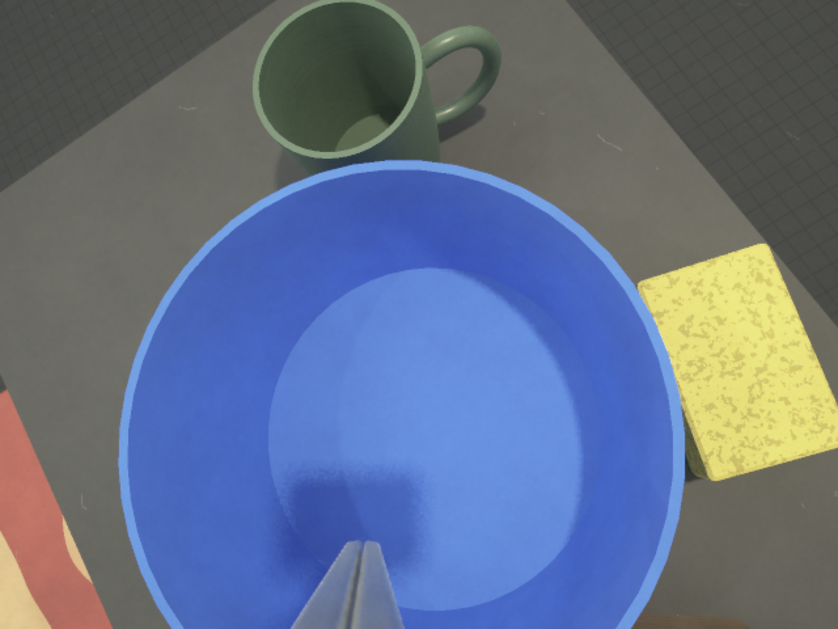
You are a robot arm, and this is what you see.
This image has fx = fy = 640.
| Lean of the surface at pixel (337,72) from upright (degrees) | 3 |
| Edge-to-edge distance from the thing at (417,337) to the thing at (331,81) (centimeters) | 1.3 |
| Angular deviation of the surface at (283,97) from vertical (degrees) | 1 |
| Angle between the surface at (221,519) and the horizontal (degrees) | 84 |
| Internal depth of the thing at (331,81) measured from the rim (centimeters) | 9.9 |
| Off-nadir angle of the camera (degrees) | 14 |
